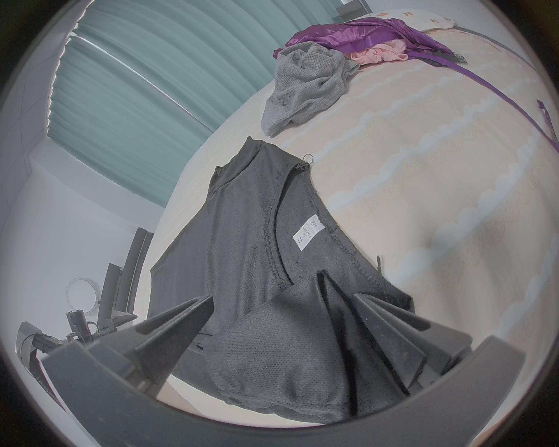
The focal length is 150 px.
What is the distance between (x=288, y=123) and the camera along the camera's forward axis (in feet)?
0.796

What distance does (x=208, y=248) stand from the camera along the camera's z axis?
0.775 feet

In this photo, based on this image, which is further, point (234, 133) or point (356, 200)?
point (234, 133)

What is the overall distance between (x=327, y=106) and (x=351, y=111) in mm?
55

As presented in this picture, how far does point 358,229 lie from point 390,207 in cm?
3.2

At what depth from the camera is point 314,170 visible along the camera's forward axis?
0.554 ft

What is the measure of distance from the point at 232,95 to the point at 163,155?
42.64 inches

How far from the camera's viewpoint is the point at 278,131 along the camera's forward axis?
270 millimetres

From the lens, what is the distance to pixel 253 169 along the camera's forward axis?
0.248 m

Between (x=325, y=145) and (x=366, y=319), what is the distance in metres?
0.187

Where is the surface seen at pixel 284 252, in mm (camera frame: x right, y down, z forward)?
(5, 28, 143)

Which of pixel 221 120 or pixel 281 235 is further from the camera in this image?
pixel 221 120

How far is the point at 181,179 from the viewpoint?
36.84 inches

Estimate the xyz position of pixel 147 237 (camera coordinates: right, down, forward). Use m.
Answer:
(-1.925, 0.200, 1.749)

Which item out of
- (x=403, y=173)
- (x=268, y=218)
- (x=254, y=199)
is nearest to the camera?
(x=403, y=173)

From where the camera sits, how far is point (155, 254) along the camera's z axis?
542mm

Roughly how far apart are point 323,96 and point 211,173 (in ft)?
1.245

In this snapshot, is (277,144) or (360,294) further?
(277,144)

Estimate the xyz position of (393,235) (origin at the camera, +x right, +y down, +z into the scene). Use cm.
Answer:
(8.4, 0.9, 9.4)

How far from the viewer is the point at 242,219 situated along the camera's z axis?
207mm

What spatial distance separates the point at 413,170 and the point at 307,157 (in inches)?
4.91

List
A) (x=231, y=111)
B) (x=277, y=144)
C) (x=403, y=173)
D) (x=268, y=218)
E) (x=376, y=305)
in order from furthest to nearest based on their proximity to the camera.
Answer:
(x=231, y=111) > (x=277, y=144) > (x=268, y=218) > (x=403, y=173) > (x=376, y=305)

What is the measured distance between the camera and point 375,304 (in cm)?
6.6
